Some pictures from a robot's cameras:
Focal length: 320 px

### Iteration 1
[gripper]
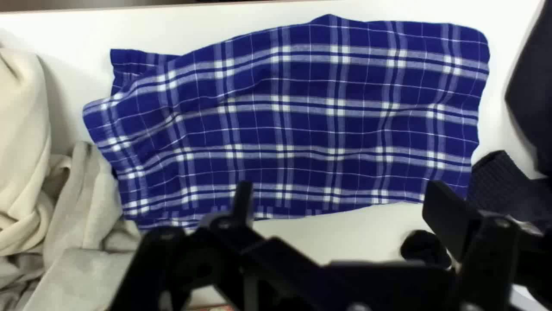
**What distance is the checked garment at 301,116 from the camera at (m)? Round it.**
0.43


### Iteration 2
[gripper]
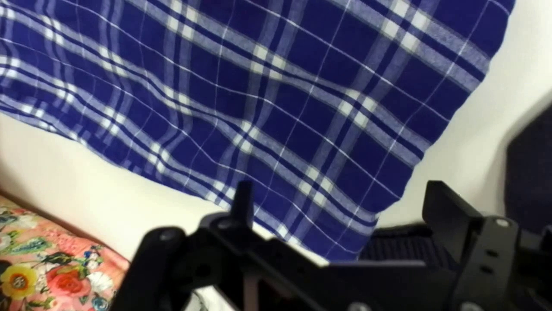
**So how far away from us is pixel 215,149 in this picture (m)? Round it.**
0.27

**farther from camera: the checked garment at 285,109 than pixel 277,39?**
yep

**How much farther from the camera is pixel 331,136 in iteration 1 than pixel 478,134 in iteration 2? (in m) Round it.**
0.20

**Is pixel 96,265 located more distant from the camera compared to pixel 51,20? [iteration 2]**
yep

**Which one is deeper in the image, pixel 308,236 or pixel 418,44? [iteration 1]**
pixel 308,236

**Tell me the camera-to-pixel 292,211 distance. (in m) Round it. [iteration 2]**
0.27

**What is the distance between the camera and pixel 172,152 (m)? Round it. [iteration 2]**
0.29

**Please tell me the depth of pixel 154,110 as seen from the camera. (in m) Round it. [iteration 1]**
0.39

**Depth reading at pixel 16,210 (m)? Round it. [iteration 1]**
0.37

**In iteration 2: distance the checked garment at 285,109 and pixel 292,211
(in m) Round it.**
0.09

